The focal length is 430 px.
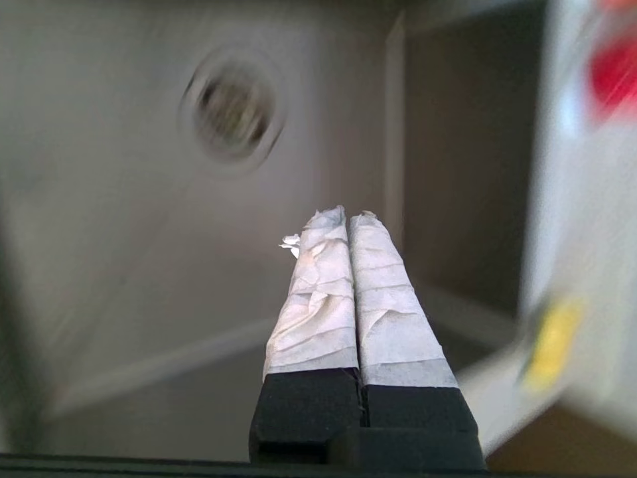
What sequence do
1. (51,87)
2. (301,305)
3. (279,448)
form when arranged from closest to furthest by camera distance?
(279,448) < (301,305) < (51,87)

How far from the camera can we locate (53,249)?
37.5 cm

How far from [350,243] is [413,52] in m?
0.508

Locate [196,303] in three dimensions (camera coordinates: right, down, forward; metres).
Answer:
(-0.134, 0.070, 0.468)

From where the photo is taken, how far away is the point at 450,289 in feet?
1.908

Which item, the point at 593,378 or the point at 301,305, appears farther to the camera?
the point at 593,378

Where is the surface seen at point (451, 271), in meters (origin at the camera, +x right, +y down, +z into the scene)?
(0.174, 0.042, 0.574)

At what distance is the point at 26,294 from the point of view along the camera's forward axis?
1.205 ft

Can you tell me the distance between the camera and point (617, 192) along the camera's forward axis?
20.74 inches

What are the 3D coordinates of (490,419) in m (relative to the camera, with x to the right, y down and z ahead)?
(0.176, 0.186, 0.450)

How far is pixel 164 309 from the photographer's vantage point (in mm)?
447

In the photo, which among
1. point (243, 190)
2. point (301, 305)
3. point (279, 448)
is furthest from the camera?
point (243, 190)

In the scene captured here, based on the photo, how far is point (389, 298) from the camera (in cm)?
9.9

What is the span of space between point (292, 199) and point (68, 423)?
0.327 m

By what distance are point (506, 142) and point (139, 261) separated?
0.412 meters

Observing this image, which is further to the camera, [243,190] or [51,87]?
[243,190]

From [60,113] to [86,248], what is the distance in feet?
0.396

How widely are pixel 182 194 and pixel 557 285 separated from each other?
43.1 centimetres

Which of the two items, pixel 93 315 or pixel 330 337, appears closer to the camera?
pixel 330 337

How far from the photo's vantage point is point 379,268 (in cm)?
10.7

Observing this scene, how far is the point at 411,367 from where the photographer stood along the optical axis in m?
0.084

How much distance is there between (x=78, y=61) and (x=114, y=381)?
0.304 metres

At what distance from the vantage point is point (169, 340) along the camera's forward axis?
1.498 ft
